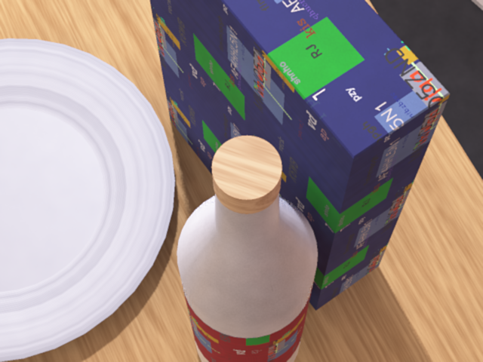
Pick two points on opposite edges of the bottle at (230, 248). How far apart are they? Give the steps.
True span ≈ 7.4 cm
Edge pixels: (177, 248), (316, 248)
Apparent span = 316 − 177 = 139 px
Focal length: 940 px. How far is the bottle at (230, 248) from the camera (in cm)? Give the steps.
Distance = focal length × true span / apparent span = 940 × 7.4 / 139 = 50.0 cm
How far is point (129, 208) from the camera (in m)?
0.708
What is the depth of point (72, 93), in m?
0.747
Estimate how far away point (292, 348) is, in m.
0.608
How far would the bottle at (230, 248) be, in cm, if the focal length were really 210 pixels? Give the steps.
Distance = focal length × true span / apparent span = 210 × 7.4 / 139 = 11.2 cm
